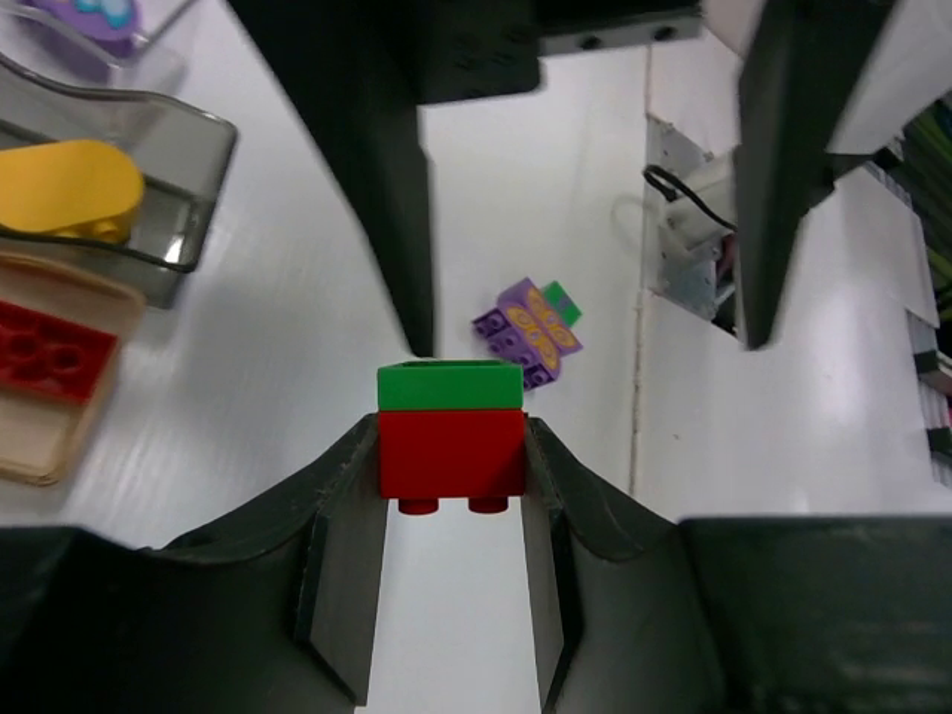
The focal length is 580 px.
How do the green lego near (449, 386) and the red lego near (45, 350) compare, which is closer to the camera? green lego
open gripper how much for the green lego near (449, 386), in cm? 1.1
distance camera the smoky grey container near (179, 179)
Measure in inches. 12.4
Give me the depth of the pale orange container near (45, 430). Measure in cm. 24.9
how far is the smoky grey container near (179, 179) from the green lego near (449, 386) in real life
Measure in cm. 26.5
